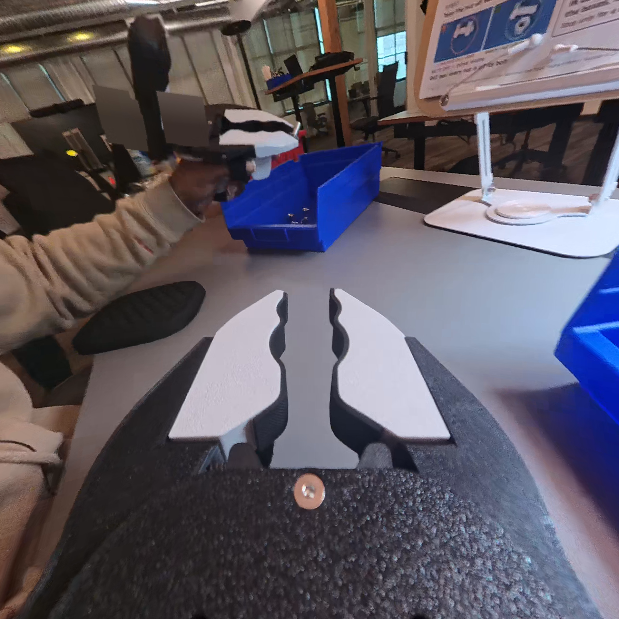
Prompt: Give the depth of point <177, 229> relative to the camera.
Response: Roughly 0.380 metres

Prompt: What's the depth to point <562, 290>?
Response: Roughly 0.256 metres

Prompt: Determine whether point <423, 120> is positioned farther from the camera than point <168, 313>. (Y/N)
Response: Y

